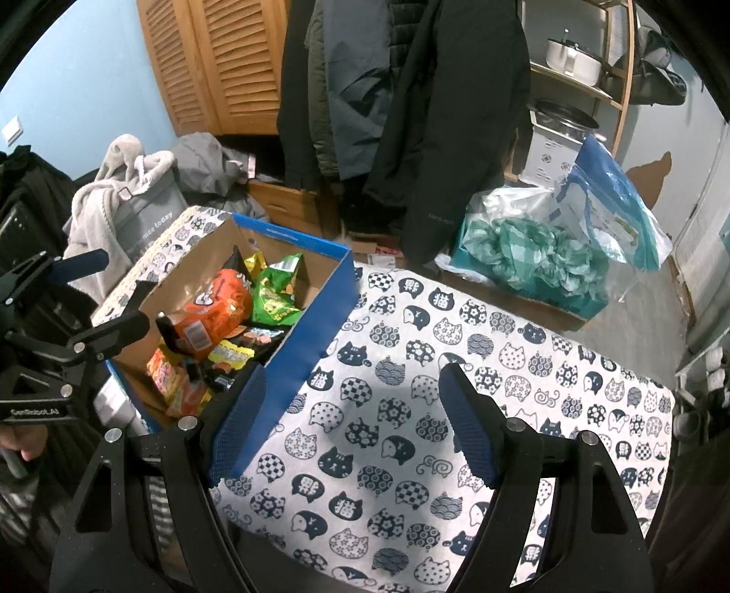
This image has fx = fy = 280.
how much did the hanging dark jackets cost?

Can't tell the price of the jackets from a photo.

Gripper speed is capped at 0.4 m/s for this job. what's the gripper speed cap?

The cap is 0.4 m/s.

From this vantage point, how far off is the surface at (234,316)? Tell me briefly.

Around 307 millimeters.

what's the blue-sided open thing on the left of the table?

It's a cardboard box with colorful snack packets in it.

Find the distance between the bare cat-print tablecloth at (524,365) and the camera. Answer in a sentence.

That's 336 millimeters.

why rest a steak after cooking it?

Resting lets the juices settle so less runs out when you cut it.

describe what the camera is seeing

A robot gripper is over a table with a cat-print cloth and an open box of snack packets, with dark jackets hanging behind it and a bag of green stuff in a box to the right.

